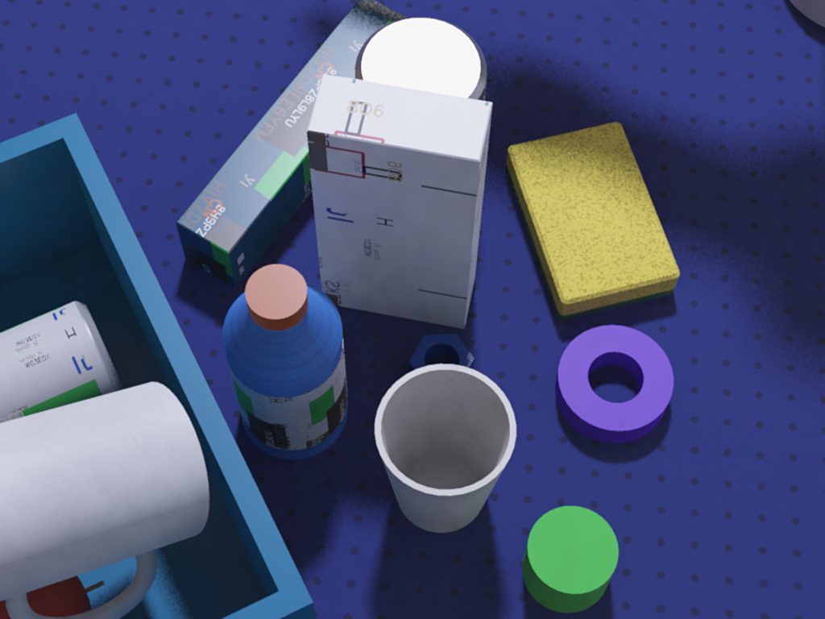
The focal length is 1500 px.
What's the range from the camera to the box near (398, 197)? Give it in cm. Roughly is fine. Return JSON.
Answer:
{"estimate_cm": 77}
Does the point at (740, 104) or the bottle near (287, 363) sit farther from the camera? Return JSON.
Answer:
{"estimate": "point at (740, 104)"}
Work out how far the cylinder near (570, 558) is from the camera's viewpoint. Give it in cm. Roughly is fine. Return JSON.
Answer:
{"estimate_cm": 79}
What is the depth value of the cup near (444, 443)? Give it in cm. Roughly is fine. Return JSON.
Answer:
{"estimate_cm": 84}
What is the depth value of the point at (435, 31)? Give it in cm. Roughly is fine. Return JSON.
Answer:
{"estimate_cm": 85}
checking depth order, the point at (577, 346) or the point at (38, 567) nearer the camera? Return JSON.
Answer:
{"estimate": "point at (38, 567)"}
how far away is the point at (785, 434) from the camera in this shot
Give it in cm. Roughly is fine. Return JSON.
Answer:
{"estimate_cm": 86}
